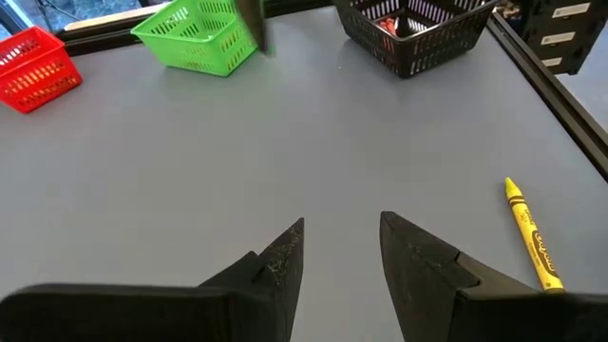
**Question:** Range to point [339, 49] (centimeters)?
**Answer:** Looks like 37.6 centimeters.

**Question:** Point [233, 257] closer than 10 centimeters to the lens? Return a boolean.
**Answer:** false

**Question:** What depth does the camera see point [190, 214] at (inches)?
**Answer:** 10.0 inches from the camera.

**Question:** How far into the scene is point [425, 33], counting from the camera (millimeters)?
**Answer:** Maybe 268 millimeters.

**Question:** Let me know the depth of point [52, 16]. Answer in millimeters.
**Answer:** Roughly 2961 millimeters from the viewpoint.

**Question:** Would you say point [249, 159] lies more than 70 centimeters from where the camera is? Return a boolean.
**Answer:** false

